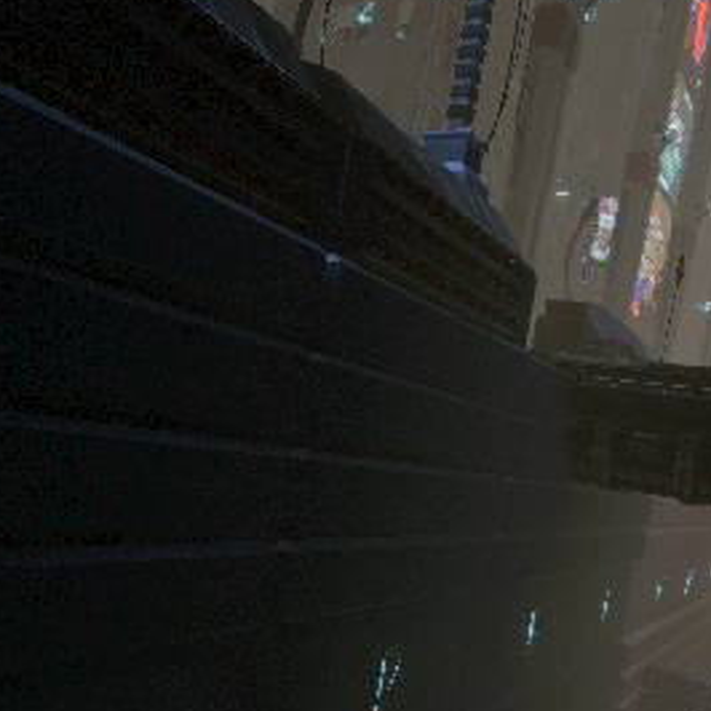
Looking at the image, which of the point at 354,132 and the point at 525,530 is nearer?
the point at 354,132

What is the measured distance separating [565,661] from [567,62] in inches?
641

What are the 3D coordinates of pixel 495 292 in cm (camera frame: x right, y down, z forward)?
(200, -82, 1296)

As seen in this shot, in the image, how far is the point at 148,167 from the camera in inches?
244

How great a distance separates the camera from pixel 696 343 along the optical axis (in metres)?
83.0

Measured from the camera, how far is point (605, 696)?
21.2 m

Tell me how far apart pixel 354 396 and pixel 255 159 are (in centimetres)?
249

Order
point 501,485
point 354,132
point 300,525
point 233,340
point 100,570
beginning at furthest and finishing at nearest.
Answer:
point 501,485 > point 354,132 > point 300,525 > point 233,340 > point 100,570

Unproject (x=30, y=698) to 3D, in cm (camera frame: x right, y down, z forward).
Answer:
(-237, 248, 574)

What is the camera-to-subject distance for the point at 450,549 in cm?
1149

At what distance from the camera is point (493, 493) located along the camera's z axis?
1261 cm

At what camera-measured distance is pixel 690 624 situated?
105 ft

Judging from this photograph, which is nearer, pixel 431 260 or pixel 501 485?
pixel 431 260

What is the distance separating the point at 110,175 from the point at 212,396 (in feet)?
6.24

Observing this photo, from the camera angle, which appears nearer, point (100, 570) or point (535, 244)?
point (100, 570)

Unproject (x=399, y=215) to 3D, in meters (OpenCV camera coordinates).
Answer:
(0.49, -1.58, 10.67)

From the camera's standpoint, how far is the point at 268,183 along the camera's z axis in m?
8.29

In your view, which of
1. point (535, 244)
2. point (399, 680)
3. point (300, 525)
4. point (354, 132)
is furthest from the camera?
point (535, 244)

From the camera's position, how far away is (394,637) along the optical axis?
10788 millimetres

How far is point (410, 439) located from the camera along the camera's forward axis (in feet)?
33.1

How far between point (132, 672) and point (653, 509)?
61.8 feet

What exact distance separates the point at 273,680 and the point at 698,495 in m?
8.94

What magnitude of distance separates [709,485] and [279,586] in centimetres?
872
